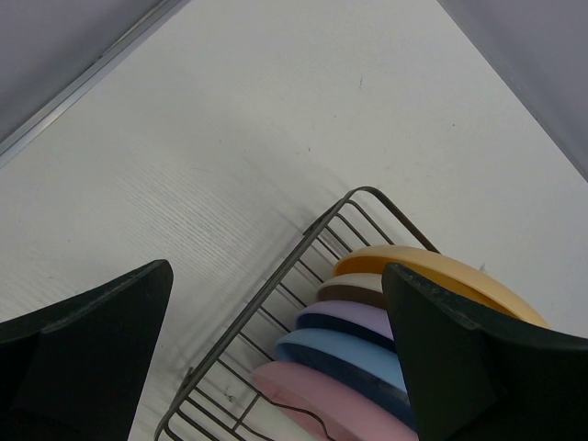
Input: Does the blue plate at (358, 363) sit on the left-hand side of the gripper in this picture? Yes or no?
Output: no
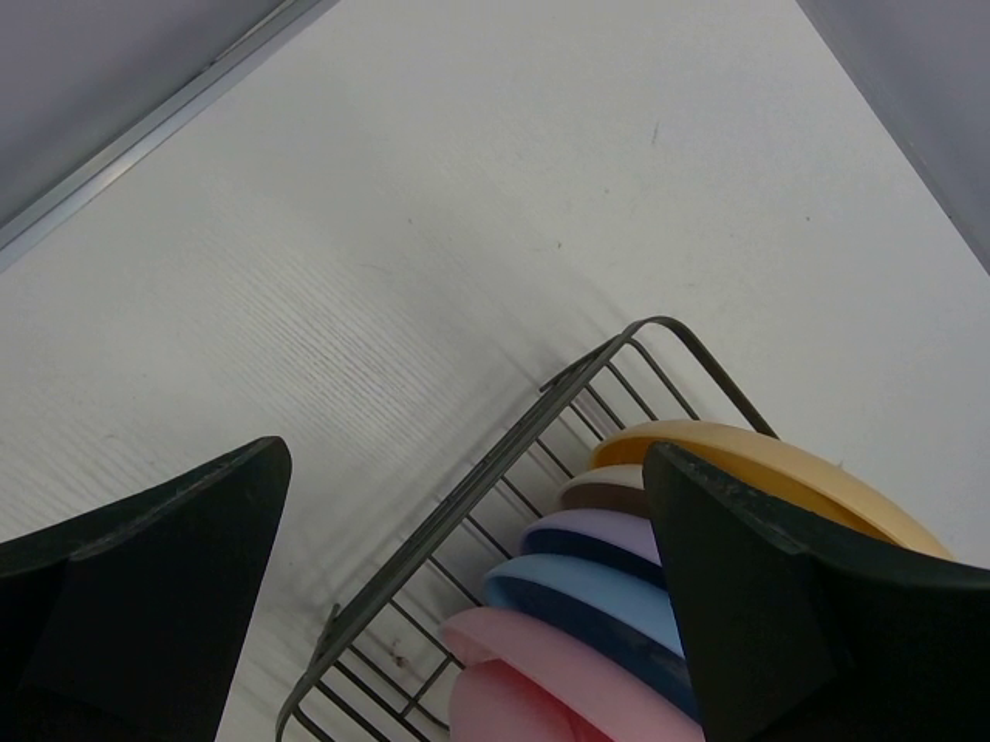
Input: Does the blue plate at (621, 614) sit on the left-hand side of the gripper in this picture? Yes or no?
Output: no
